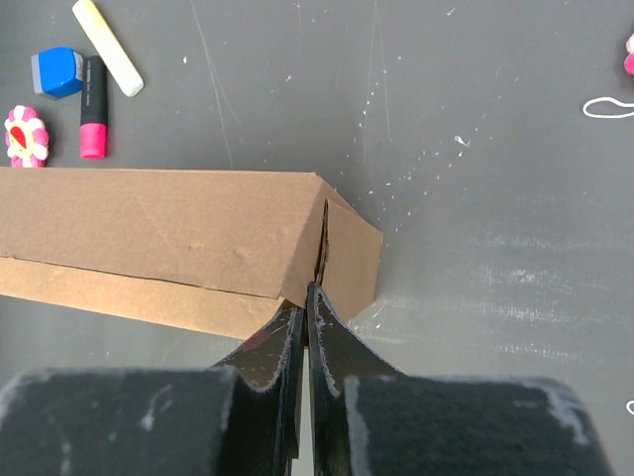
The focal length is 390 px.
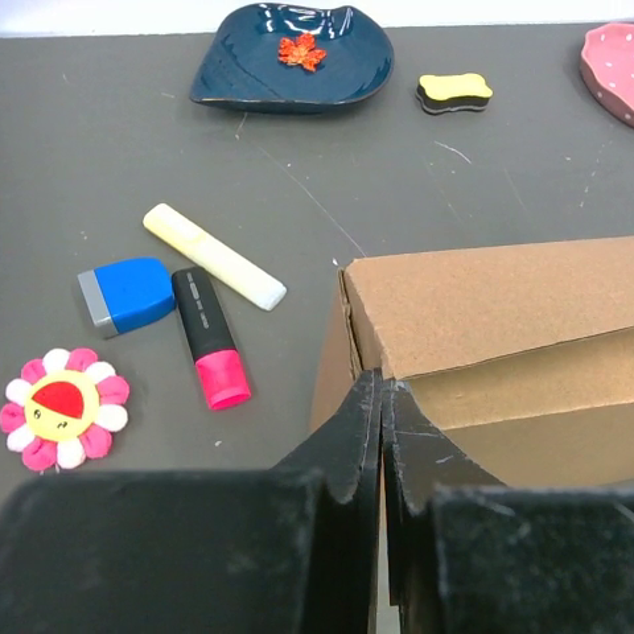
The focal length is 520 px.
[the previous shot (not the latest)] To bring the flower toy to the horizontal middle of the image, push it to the right.
